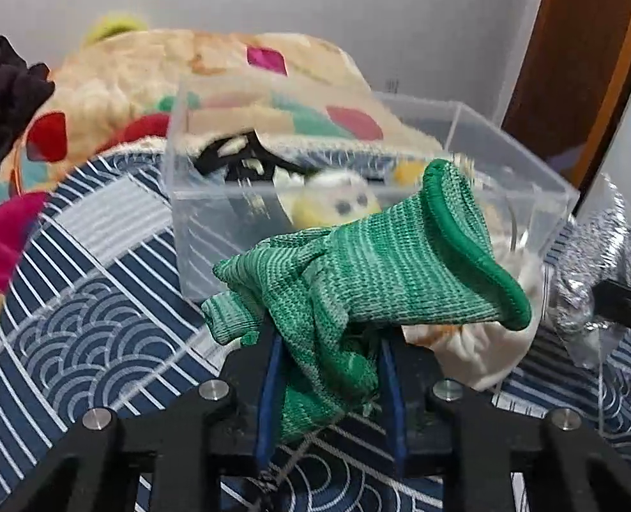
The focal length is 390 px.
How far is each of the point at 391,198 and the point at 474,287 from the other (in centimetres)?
9.7

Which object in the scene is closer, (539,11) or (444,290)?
(444,290)

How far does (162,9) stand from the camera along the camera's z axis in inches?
47.16

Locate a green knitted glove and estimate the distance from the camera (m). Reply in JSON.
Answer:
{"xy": [370, 258], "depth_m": 0.102}

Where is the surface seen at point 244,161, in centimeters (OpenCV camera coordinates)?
(-4.6, -6.0, 24.6)

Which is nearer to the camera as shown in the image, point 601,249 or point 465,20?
point 601,249

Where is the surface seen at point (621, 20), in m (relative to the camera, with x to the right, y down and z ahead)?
(1.501, -1.115, 1.214)

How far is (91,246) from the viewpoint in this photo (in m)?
0.217

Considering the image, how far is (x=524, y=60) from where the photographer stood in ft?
6.179

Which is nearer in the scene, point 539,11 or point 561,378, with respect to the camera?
point 561,378

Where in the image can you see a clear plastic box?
(217, 212)

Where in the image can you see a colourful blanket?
(178, 72)

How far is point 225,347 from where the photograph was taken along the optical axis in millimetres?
188

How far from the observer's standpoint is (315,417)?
11.0 centimetres

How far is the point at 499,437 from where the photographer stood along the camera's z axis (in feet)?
0.206

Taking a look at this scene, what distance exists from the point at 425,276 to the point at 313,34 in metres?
1.702

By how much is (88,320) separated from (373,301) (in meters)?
0.157

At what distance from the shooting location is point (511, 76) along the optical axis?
2006 mm

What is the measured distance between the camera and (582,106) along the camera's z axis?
160.2 cm

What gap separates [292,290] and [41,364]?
0.473ft
